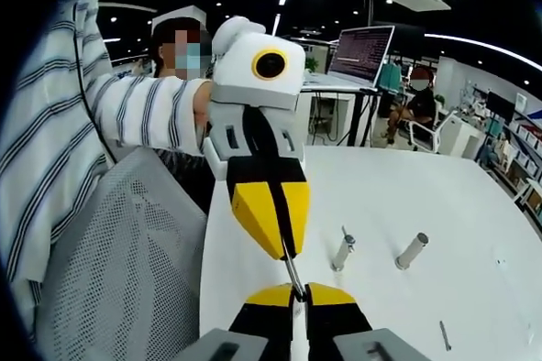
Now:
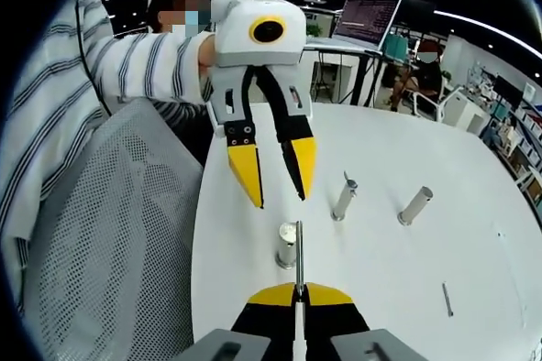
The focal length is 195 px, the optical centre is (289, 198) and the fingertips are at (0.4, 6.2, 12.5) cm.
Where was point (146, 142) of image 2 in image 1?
[151, 190]
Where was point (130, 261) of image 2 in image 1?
[140, 303]
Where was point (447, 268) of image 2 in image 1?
[444, 305]
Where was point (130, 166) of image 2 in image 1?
[137, 213]
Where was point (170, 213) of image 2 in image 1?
[177, 261]
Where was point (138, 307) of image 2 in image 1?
[150, 345]
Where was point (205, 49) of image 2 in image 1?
[200, 96]
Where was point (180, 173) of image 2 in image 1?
[185, 222]
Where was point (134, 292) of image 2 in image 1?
[145, 332]
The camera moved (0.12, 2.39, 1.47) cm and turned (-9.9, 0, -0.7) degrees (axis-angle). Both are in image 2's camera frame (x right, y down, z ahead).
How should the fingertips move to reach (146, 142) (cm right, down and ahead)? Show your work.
Match in image 1: (151, 190)
Lens distortion: too large to triangulate
Depth ≈ 19.9 cm
Right of the camera ≈ -19.0 cm
Down from the camera ≈ -7.5 cm
From the fingertips = (right, down, depth) − fingertips = (-19.0, -7.5, 19.9) − (0.4, 6.2, 12.5) = (-19.4, -13.7, 7.4) cm
Between the fingers? no
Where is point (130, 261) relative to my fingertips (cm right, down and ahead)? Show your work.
Match in image 1: (140, 303)
Lens distortion: too large to triangulate
Depth ≈ 15.2 cm
Right of the camera ≈ -17.4 cm
Down from the camera ≈ 6.9 cm
From the fingertips = (right, down, depth) − fingertips = (-17.4, 6.9, 15.2) − (0.4, 6.2, 12.5) = (-17.8, 0.7, 2.7) cm
Between the fingers? no
